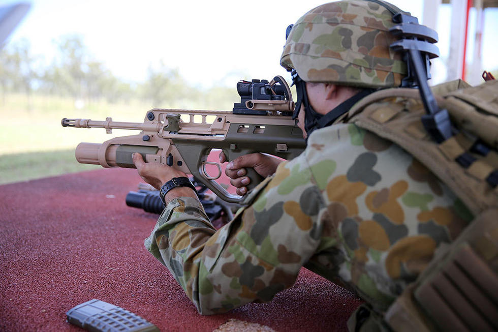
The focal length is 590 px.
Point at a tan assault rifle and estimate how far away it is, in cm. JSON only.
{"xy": [204, 135], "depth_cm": 141.9}
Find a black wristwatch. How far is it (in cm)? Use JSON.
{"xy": [174, 185], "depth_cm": 123.3}
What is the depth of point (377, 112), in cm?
90.8
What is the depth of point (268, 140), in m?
1.34
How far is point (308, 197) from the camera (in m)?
0.90
